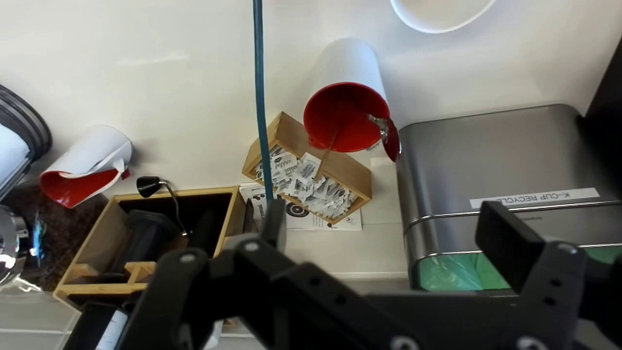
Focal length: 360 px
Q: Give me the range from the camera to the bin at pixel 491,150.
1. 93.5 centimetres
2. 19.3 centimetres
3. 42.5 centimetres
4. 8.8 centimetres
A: 3
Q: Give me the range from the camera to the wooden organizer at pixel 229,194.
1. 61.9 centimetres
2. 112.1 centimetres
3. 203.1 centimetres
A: 1
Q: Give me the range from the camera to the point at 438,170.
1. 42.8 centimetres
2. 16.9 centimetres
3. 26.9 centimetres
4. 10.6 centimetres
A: 1
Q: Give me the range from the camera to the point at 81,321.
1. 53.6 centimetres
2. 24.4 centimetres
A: 1
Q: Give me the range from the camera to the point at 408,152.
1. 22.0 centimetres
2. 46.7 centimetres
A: 2
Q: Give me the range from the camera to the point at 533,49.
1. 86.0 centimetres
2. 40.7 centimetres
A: 2
